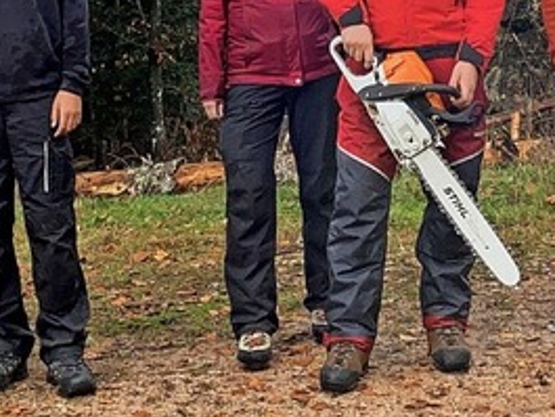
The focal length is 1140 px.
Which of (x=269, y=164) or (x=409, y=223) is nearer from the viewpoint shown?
(x=269, y=164)

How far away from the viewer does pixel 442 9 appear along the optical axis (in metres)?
4.57

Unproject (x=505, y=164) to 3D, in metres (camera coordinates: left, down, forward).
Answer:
(-2.28, -0.44, 11.37)

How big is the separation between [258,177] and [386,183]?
0.59 m

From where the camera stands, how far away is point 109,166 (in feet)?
49.1

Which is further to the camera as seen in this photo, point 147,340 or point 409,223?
point 409,223

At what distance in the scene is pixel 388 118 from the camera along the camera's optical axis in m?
4.46

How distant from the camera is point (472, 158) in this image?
15.4 ft

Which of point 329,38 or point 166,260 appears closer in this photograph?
point 329,38

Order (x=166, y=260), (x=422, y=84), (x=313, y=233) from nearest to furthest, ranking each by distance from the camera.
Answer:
(x=422, y=84), (x=313, y=233), (x=166, y=260)

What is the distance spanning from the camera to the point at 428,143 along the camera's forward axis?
4.47 meters

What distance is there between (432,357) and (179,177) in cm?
730

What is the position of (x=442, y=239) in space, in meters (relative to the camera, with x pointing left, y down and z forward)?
(-0.68, 0.13, 4.73)

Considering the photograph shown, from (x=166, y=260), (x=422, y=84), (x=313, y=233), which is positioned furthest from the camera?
(x=166, y=260)

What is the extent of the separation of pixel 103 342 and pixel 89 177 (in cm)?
634

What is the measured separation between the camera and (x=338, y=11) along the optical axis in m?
4.54

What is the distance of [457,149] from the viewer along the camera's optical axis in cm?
466

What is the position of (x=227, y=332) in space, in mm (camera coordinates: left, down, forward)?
(249, 612, 5746)

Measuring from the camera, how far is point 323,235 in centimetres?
517

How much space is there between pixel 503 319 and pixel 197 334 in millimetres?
1527

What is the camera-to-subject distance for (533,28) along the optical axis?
1196 cm

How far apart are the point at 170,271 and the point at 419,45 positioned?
3.37m

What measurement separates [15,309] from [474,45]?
2.18m
